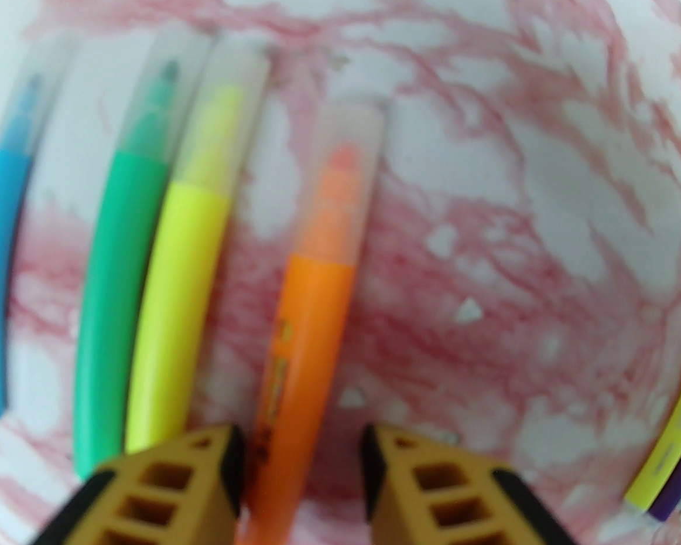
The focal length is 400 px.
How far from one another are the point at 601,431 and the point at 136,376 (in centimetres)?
14.3

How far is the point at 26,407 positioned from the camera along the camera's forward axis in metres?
0.093

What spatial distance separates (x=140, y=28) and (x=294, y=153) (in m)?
0.065

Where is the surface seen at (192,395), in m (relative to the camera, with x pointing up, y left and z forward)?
(-0.033, 0.038, 0.094)

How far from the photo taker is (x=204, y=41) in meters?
0.088

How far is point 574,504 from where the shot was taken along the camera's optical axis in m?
0.102

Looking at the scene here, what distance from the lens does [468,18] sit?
91 mm

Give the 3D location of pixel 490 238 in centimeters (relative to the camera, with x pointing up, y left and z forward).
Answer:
(0.8, -3.9, 9.5)

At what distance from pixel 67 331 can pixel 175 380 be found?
4.2cm

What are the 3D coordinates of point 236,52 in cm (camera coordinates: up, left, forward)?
(5.8, 2.6, 8.8)

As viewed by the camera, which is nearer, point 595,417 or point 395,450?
point 395,450

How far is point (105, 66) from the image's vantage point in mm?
88

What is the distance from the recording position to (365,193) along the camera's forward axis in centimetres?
9.0

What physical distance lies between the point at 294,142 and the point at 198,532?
0.087 m

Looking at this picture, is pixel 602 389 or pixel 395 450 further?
pixel 602 389

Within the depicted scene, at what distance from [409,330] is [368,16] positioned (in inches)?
3.34

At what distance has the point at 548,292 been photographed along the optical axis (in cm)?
9.6

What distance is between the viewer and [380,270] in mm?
94

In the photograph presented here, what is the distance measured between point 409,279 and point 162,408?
0.222 feet

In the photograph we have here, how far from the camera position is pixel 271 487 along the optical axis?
84 millimetres
